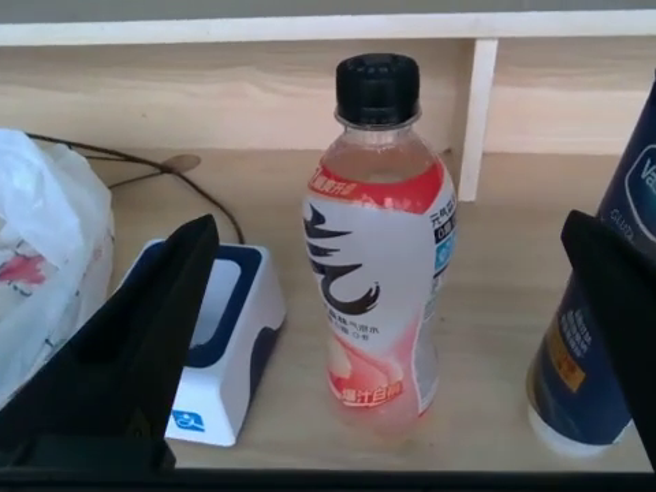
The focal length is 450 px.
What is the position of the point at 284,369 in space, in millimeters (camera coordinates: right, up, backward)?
(-29, -87, -320)

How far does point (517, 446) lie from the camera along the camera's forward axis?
0.261 meters

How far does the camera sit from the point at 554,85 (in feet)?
1.518

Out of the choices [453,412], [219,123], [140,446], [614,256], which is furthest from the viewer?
[219,123]

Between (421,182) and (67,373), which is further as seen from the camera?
(421,182)

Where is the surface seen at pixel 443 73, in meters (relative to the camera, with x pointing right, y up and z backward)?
(0.121, 0.180, -0.462)

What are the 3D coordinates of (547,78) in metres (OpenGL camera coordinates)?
(0.233, 0.178, -0.460)

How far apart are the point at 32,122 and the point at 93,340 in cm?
65.4

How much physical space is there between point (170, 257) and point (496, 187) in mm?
426

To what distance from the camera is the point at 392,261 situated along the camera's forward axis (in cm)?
17.2

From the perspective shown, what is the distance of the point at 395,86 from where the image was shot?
0.151 metres

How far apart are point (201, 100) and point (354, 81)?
0.434 meters

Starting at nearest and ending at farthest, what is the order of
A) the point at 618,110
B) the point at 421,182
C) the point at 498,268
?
the point at 421,182 < the point at 498,268 < the point at 618,110

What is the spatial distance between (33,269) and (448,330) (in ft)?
1.243

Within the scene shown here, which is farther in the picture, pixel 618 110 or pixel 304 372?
pixel 618 110

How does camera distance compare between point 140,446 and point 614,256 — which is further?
point 614,256

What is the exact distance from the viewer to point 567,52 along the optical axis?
0.444 m

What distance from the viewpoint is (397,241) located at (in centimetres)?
16.7

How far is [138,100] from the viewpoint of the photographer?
55.5cm

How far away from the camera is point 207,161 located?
22.65 inches

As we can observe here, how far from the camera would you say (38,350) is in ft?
1.077

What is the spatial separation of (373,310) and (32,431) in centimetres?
14.1

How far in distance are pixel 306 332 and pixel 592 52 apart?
0.401 m
